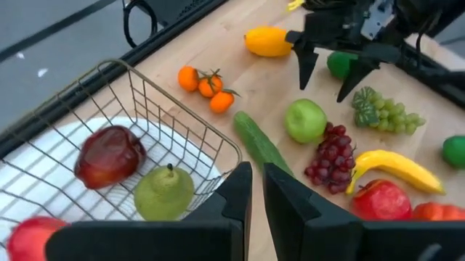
1. If we want the dark red apple at (112, 156) and the small red apple at (380, 201) less likely to touch, which way should the small red apple at (380, 201) be nudged sideways in the picture, right or left?
right
2. With zero at the image's left edge, would a horizontal ruler reading at the dark red apple at (112, 156) exceed one at the small red apple at (380, 201)?
no
